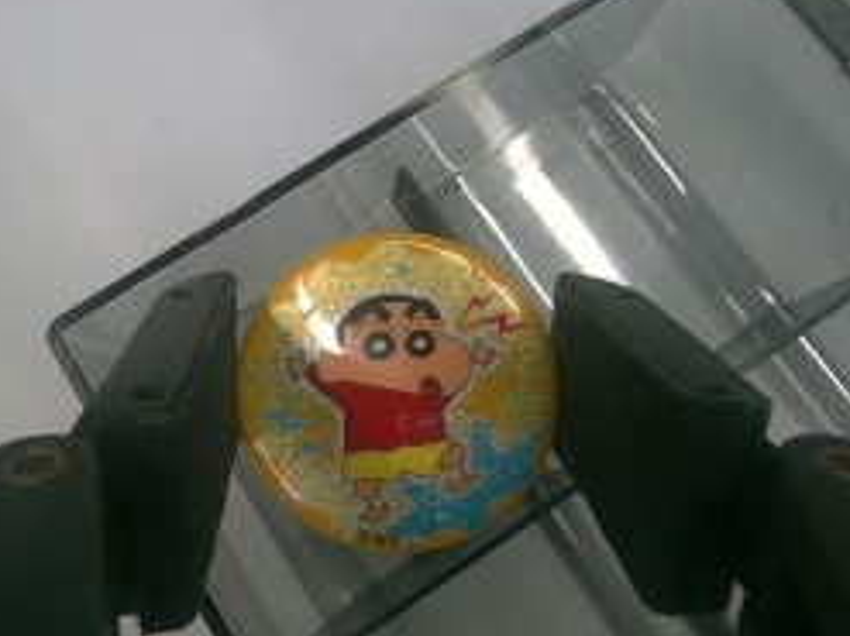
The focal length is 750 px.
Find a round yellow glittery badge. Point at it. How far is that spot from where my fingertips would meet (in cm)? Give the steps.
Where the fingertips would meet: at (375, 325), depth ≈ 11.2 cm
Round yellow glittery badge: at (394, 352), depth ≈ 8.5 cm
Ahead = object depth - fingertip depth = 8.5 - 11.2 = -2.7 cm
Right of the fingertips ≈ 0.0 cm
Down from the fingertips ≈ 0.1 cm
Straight-line distance = √(ahead² + right² + down²) = √((-2.7)² + 0.0² + 0.1²) = 2.7 cm
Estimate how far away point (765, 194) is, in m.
0.149
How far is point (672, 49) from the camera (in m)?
0.153
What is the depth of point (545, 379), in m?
0.085
